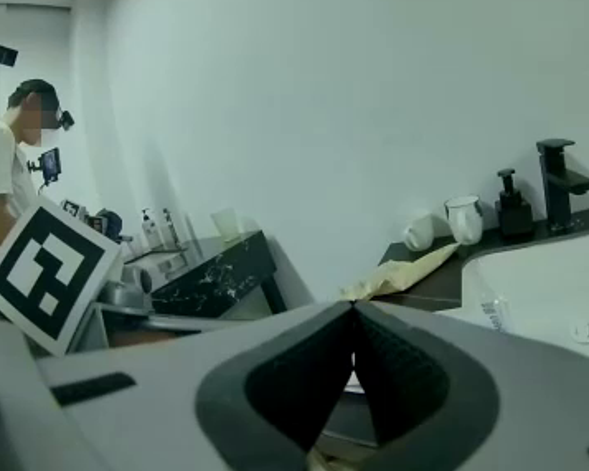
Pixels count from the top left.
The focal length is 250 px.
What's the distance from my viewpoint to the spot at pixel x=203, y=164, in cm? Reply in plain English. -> The distance from the camera to the spot at pixel x=203, y=164 is 90.2 centimetres.
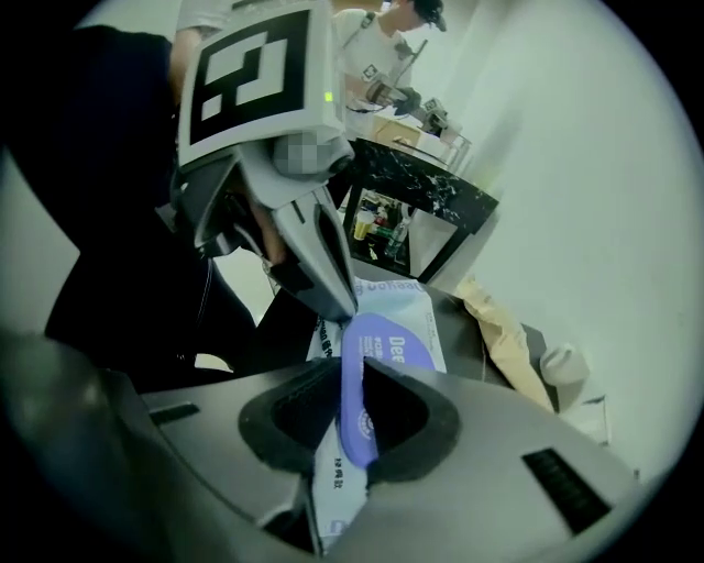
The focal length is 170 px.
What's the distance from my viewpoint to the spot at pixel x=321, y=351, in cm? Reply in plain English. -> The distance from the camera to the spot at pixel x=321, y=351 is 12.5 centimetres.
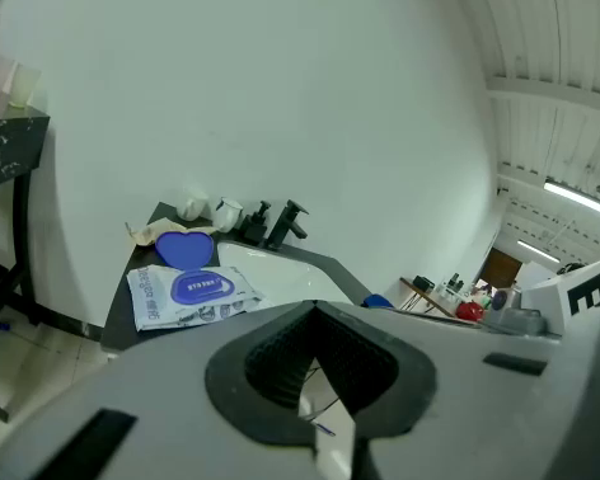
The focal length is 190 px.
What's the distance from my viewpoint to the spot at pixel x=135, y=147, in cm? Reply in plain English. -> The distance from the camera to the spot at pixel x=135, y=147 is 38.9 centimetres.
